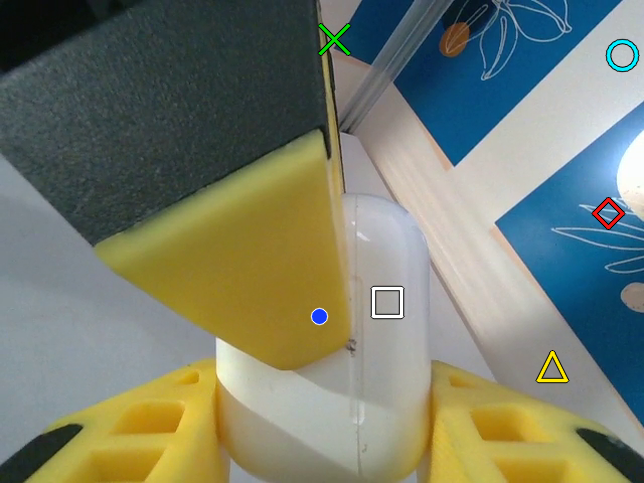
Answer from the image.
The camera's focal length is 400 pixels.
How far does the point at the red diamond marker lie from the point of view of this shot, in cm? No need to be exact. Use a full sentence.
Measured from the camera, the point at the red diamond marker is 50 centimeters away.
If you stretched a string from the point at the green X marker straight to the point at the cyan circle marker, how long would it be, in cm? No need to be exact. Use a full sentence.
The segment joining the point at the green X marker and the point at the cyan circle marker has a length of 44 centimeters.
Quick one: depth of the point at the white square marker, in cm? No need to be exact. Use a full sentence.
The photo places the point at the white square marker at a depth of 7 centimeters.
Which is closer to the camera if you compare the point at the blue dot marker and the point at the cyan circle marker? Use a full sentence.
Depth-wise, of the point at the blue dot marker and the point at the cyan circle marker, the nearer is the point at the blue dot marker.
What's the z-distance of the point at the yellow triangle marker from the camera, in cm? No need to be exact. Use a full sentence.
The estimated depth of the point at the yellow triangle marker from the camera is 54 centimeters.
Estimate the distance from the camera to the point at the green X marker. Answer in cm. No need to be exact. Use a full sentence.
From the lens, the point at the green X marker is about 73 centimeters away.
